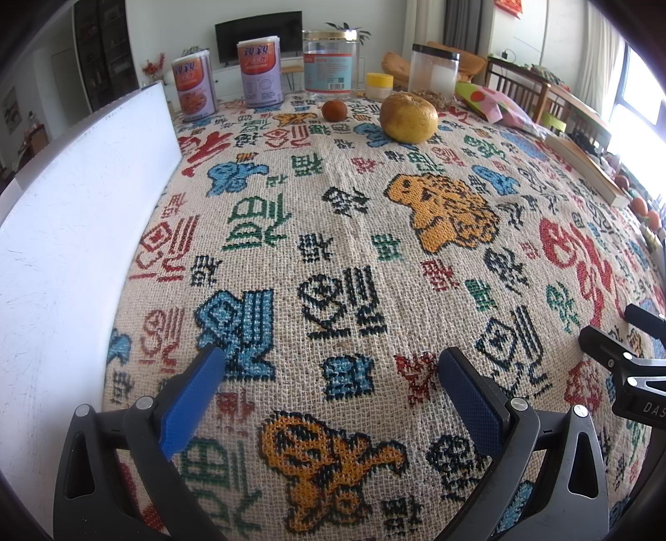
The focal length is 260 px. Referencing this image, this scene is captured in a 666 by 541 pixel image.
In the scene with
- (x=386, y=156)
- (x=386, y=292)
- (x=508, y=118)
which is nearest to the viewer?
(x=386, y=292)

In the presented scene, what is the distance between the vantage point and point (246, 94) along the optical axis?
1.041 ft

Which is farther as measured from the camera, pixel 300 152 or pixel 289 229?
pixel 300 152

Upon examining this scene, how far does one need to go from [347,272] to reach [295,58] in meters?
2.81

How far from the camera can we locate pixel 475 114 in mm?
357

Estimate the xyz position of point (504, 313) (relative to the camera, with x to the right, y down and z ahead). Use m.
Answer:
(0.102, 0.022, 0.124)

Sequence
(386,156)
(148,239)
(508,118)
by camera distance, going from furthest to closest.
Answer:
1. (508,118)
2. (386,156)
3. (148,239)

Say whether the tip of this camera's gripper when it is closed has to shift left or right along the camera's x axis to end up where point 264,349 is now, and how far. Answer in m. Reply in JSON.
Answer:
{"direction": "left", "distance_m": 0.031}

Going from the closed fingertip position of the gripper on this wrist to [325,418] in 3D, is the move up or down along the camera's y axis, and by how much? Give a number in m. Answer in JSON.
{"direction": "down", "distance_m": 0.026}

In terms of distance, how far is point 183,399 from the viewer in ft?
0.22

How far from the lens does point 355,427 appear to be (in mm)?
94

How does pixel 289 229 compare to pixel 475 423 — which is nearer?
pixel 475 423

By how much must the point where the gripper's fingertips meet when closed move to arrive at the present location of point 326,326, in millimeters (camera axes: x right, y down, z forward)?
(-1, -10, -7)

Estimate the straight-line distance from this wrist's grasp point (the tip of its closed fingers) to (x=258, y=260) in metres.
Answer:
0.06

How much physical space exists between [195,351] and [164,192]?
173mm

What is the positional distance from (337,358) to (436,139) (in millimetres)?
286

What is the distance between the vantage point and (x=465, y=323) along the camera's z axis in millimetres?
122

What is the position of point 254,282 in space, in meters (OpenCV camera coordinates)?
(-0.042, 0.004, 0.139)

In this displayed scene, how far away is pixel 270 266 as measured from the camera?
0.14m

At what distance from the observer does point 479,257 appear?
15.0cm

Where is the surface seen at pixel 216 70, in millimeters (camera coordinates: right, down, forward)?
(-1155, -2081, 1800)

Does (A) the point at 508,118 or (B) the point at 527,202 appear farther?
(A) the point at 508,118

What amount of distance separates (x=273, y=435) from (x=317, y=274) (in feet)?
0.28

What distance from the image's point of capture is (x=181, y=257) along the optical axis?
15.1cm

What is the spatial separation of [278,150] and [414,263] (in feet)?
0.59

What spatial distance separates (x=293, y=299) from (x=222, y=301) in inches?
1.56

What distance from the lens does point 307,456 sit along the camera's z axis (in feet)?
0.29
